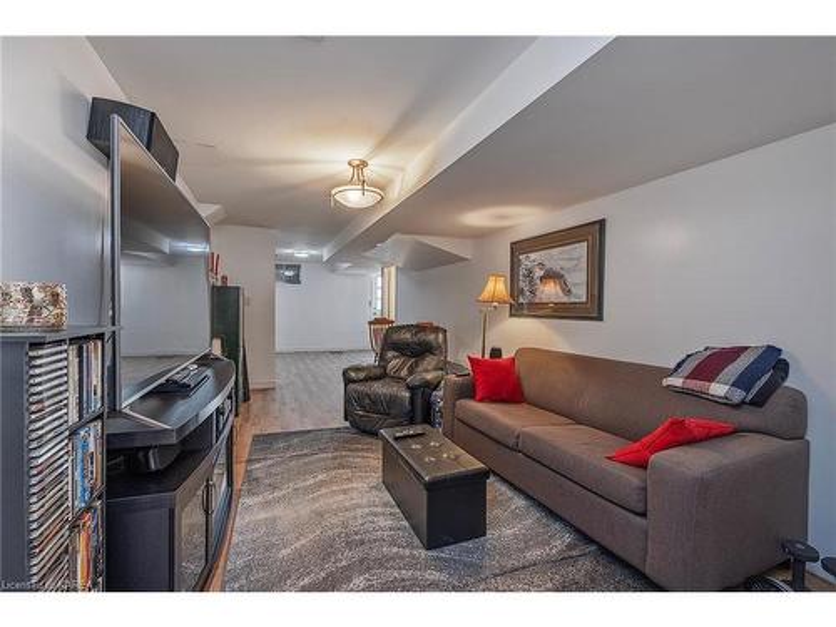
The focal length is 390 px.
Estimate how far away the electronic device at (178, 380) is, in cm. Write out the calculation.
Endpoints: (159, 393), (205, 366)
Actual span ≈ 25.1 cm
Apparent span = √((205 − 159)² + (393 − 366)²) = 53 px
Distance = focal length × actual span / apparent span = 390 × 25.1 / 53 = 184.7 cm
